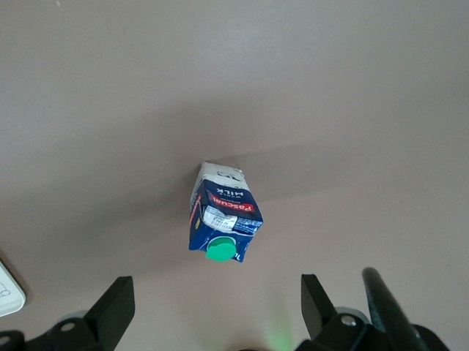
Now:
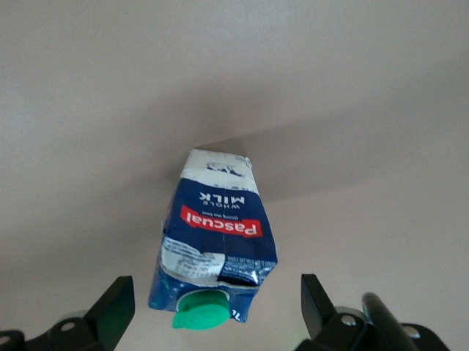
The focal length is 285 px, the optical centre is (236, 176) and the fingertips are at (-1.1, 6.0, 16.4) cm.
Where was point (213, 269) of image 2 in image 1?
[230, 224]
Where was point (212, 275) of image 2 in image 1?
[229, 227]
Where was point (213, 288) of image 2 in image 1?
[228, 235]
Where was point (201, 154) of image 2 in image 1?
[211, 165]
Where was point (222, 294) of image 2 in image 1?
[232, 240]
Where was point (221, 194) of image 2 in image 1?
[229, 190]
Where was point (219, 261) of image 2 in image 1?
[234, 219]
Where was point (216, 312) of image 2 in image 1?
[229, 249]
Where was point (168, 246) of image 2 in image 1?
[209, 210]
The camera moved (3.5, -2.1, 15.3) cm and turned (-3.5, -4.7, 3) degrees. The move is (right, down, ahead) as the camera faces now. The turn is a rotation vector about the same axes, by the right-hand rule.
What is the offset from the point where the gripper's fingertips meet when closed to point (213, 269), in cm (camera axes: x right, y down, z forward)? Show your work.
In image 1: (230, 224)
Lens distortion: small
Corrected for the turn = (230, 224) rotated by (3.5, 4.7, -3) degrees = (255, 206)
Shift in y = 206 − 269 = -63 px
Pixels from centre = 206 − 176 = 30 px
Depth = (focal length × move down − pixels from centre × move ahead) ÷ shift = (285 × (-2.1) − 30 × 15.3) ÷ (-63) = (-598.5 − 459) ÷ (-63) = -1057.5 ÷ (-63) = 16.8 cm
Right of the camera = (x − centre x) × depth ÷ focal length = (213 − 236) × 16.8 ÷ 285 = -1.4 cm
Down from the camera = (y − centre y) × depth ÷ focal length = (269 − 176) × 16.8 ÷ 285 = 5.5 cm
Offset = (right, down, depth) − fingertips = (-1.4, 5.5, 16.8) − (-1.1, 6.0, 16.4) = (-0.3, -0.5, 0.4) cm
Between the fingers? yes
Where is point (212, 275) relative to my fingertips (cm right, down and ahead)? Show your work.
In image 1: (229, 227)
Lens distortion: small
Corrected for the turn = (229, 227) rotated by (3.5, 4.7, -3) degrees = (255, 209)
Shift in y = 209 − 275 = -66 px
Pixels from centre = 209 − 176 = 33 px
Depth = (focal length × move down − pixels from centre × move ahead) ÷ shift = (285 × (-2.1) − 33 × 15.3) ÷ (-66) = (-598.5 − 504.9) ÷ (-66) = -1103.4 ÷ (-66) = 16.7 cm
Right of the camera = (x − centre x) × depth ÷ focal length = (212 − 236) × 16.7 ÷ 285 = -1.4 cm
Down from the camera = (y − centre y) × depth ÷ focal length = (275 − 176) × 16.7 ÷ 285 = 5.8 cm
Offset = (right, down, depth) − fingertips = (-1.4, 5.8, 16.7) − (-1.1, 6.0, 16.4) = (-0.3, -0.2, 0.3) cm
Between the fingers? yes
